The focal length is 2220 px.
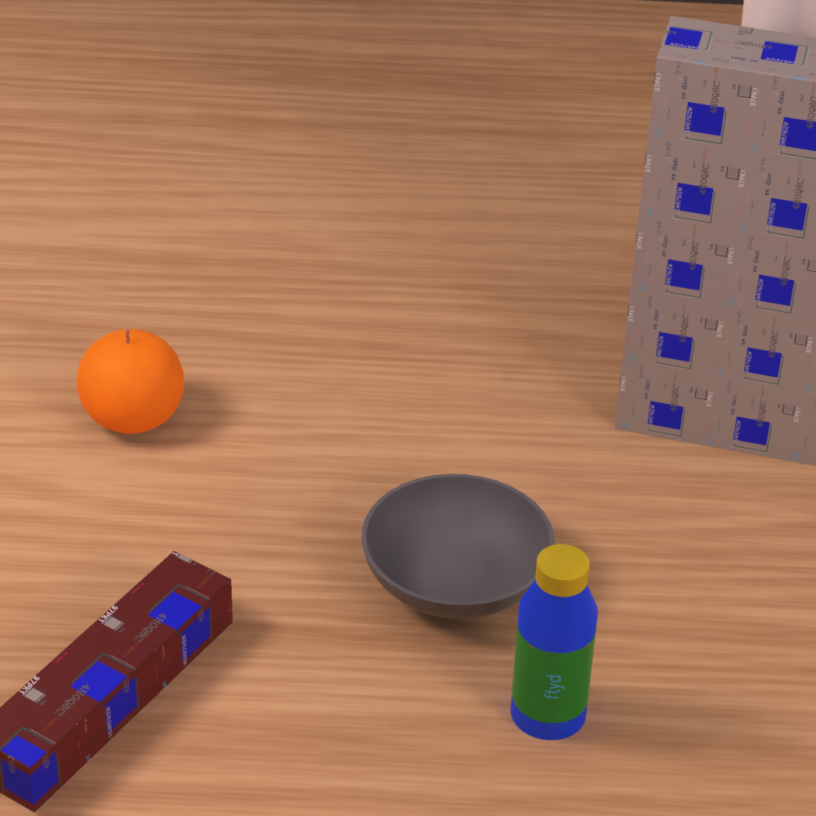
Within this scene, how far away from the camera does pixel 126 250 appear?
170.0 centimetres

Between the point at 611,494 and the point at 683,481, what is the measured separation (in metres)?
0.05

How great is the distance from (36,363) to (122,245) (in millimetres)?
156

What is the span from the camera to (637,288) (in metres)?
1.47

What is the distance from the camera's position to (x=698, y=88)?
1.37 metres

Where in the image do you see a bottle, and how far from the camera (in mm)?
[554,646], 1274 mm

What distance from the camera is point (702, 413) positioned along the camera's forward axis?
4.992ft

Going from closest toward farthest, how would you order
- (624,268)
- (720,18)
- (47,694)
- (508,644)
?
(47,694)
(508,644)
(624,268)
(720,18)

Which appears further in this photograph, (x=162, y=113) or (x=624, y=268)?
(x=162, y=113)

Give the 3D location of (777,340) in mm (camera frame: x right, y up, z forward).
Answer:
(244, 45, 1469)

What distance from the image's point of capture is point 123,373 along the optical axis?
1487mm

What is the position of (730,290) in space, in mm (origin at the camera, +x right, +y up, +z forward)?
(211, 77, 1453)

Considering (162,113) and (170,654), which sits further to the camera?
(162,113)

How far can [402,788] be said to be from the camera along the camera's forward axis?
1291 millimetres

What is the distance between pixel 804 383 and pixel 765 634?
7.30 inches

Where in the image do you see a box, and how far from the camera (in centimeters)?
[108, 676], 130.0 centimeters

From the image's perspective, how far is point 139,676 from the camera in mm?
1314

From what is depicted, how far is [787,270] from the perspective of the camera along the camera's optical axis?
143.3 cm

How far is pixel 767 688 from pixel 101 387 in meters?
0.48
